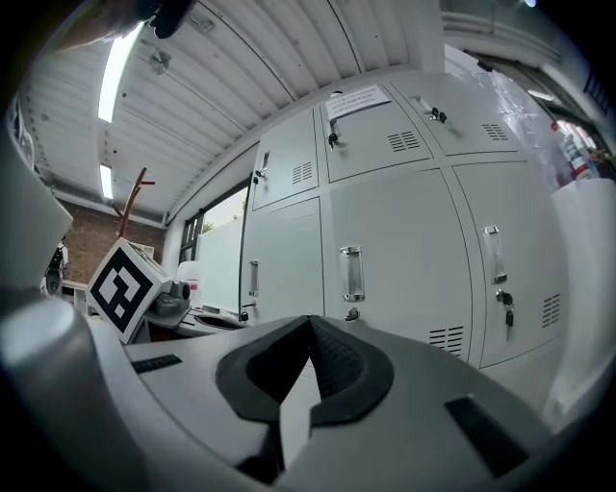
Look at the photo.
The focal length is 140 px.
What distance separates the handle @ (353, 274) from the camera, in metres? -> roughly 0.282 metres
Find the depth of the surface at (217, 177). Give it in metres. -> roughly 1.865 metres
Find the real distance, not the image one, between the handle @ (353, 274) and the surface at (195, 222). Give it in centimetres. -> roughly 360.3 centimetres
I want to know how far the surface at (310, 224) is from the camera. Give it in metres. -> roughly 0.358 metres
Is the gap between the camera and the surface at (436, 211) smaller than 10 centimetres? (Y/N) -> N
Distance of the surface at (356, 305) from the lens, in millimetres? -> roughly 266 millimetres
